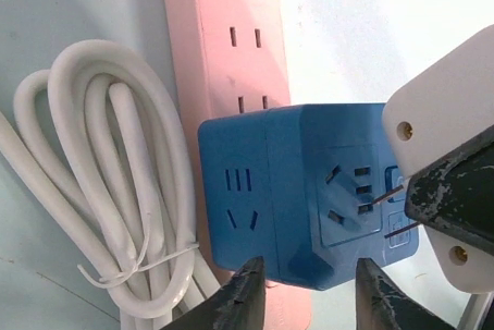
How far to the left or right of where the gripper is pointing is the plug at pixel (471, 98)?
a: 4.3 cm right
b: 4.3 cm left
a
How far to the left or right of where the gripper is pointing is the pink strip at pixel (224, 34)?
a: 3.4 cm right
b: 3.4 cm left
b
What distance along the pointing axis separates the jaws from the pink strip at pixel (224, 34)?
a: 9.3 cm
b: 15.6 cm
a
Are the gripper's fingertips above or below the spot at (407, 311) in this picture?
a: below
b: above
b
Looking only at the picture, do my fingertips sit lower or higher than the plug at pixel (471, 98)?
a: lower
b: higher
a
